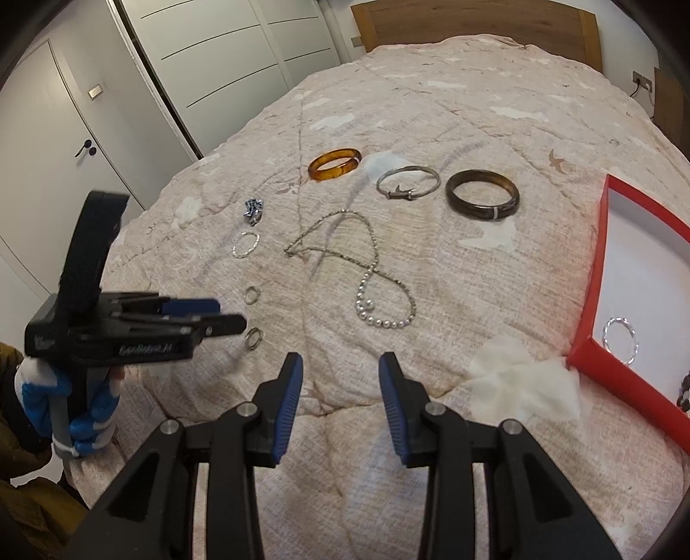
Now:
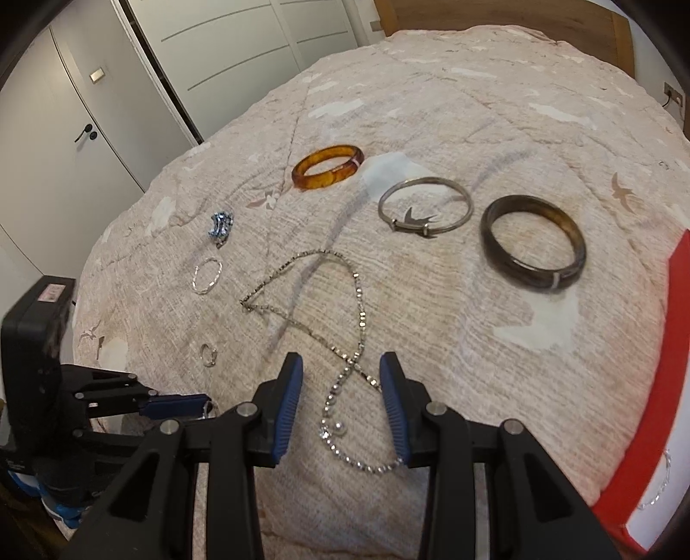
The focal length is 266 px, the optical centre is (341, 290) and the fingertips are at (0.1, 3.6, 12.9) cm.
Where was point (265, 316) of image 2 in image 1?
[305, 256]
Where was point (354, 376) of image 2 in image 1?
[374, 276]
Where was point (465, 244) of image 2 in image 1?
[436, 199]
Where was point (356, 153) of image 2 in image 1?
[355, 154]
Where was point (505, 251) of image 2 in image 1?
[462, 200]
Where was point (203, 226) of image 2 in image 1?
[237, 211]
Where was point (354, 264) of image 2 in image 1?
[365, 217]
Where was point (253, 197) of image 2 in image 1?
[279, 188]
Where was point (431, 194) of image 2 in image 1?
[412, 175]
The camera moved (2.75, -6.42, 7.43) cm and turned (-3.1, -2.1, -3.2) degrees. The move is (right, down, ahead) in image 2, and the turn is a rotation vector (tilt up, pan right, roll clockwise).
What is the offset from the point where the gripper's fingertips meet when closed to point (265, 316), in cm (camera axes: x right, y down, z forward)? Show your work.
Same point in image 1: (305, 256)
Lens distortion: small
Without the rotation = (305, 256) rotated by (3.1, 2.1, 3.2) degrees = (317, 240)
Disparity in y = 240 − 316 = -76 px
Pixels from centre = 240 − 290 = -50 px
Depth = (focal length × move down − pixels from centre × move ahead) ÷ disparity = (266 × (-6.42) − (-50) × 7.43) ÷ (-76) = (-1707.72 − (-371.5)) ÷ (-76) = -1336.22 ÷ (-76) = 17.6 cm
Right of the camera ≈ -5.2 cm
Down from the camera ≈ 1.8 cm
Offset = (right, down, depth) − fingertips = (-5.2, 1.8, 17.6) − (0.1, 3.6, 12.9) = (-5.3, -1.8, 4.7) cm
Is that point where the fingertips would close? no
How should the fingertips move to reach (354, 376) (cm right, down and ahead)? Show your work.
Same point in image 1: (374, 276)
Lens distortion: small
Without the rotation = (374, 276) rotated by (3.1, 2.1, 3.2) degrees = (385, 264)
Disparity in y = 264 − 376 = -112 px
Pixels from centre = 264 − 290 = -26 px
Depth = (focal length × move down − pixels from centre × move ahead) ÷ disparity = (266 × (-6.42) − (-26) × 7.43) ÷ (-112) = (-1707.72 − (-193.18)) ÷ (-112) = -1514.54 ÷ (-112) = 13.5 cm
Right of the camera ≈ 0.7 cm
Down from the camera ≈ 4.6 cm
Offset = (right, down, depth) − fingertips = (0.7, 4.6, 13.5) − (0.1, 3.6, 12.9) = (0.6, 1.0, 0.6) cm
Is that point where the fingertips would close? maybe
